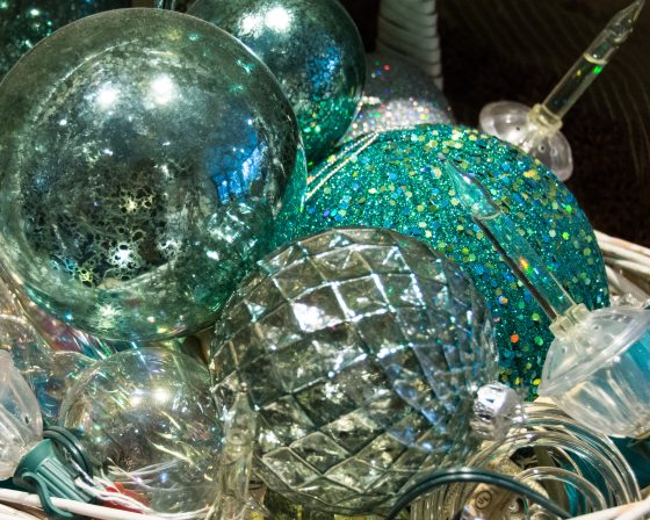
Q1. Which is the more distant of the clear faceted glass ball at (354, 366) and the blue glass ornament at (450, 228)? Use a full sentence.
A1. In terms of distance to the camera, between the clear faceted glass ball at (354, 366) and the blue glass ornament at (450, 228) the larger belongs to the blue glass ornament.

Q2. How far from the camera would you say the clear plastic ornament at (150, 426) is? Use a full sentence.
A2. In camera coordinates, the clear plastic ornament at (150, 426) has a depth of 19.4 inches.

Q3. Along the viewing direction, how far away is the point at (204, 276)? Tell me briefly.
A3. The scene depth at the point at (204, 276) is 19.8 inches.

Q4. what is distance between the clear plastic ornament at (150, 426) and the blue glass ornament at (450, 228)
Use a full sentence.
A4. The estimated distance from the blue glass ornament at (450, 228) to the clear plastic ornament at (150, 426) is 5.4 inches.

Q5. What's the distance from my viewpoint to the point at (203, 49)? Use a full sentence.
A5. Relative to the camera, the point at (203, 49) sits at a depth of 20.0 inches.

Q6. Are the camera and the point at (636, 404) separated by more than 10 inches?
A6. Yes.

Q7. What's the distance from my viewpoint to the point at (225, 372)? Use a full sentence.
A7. The distance from the camera to the point at (225, 372) is 18.8 inches.

